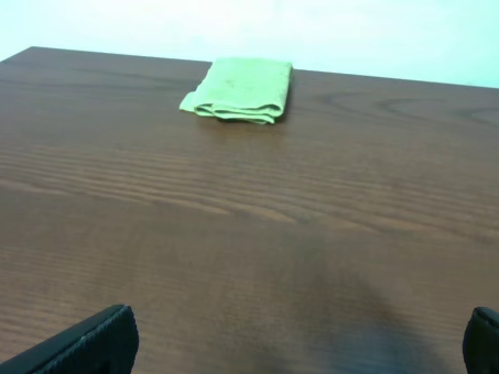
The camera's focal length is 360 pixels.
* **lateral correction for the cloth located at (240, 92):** Left.
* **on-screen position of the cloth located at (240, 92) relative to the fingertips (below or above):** Above.
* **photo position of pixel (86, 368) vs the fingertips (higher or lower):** Lower.
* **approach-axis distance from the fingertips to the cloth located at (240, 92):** 398 mm.
